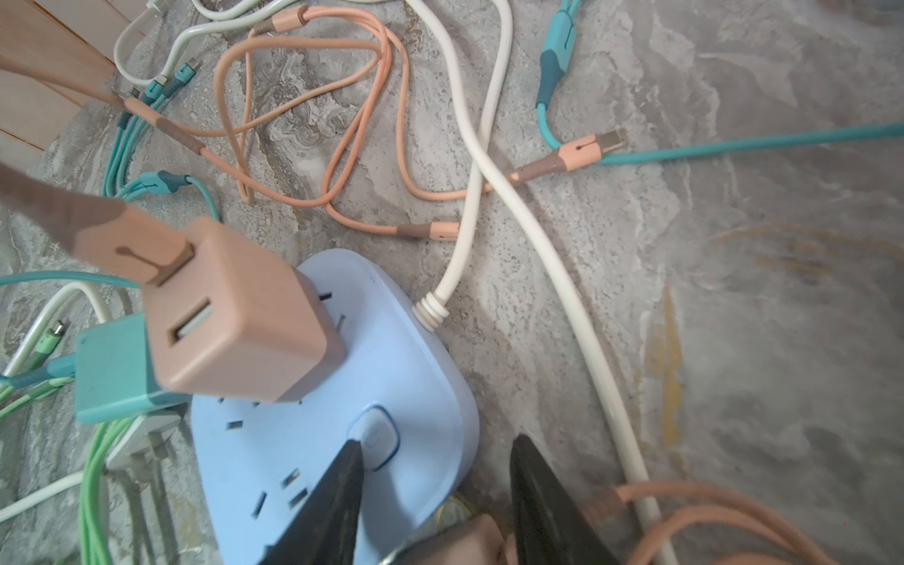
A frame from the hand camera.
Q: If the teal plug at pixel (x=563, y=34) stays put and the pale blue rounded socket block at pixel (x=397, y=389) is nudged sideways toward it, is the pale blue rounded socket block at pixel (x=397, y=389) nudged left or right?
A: right
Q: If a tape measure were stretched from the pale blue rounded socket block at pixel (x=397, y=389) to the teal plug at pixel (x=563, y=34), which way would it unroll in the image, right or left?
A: right
